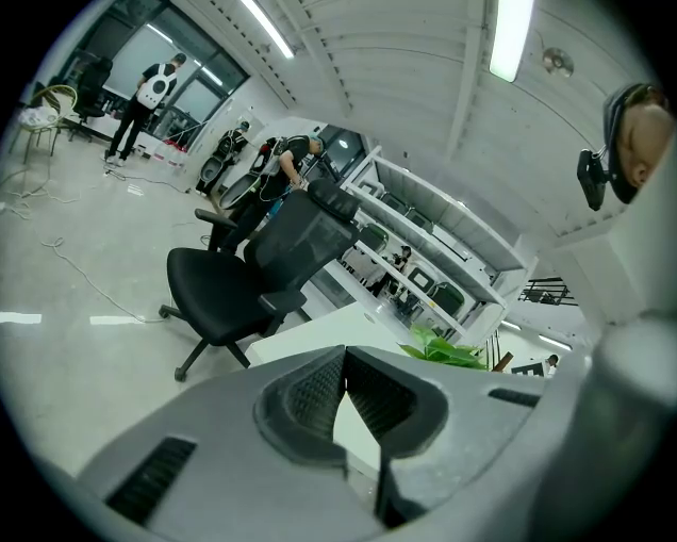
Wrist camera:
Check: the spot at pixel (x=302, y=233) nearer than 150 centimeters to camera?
Yes.
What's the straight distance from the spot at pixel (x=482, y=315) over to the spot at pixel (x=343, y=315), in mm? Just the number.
1798
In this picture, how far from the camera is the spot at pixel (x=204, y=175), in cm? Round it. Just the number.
219
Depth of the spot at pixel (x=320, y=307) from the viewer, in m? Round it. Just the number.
1.94
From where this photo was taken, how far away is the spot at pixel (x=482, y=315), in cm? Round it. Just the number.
134
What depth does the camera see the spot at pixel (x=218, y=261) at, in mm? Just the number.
705
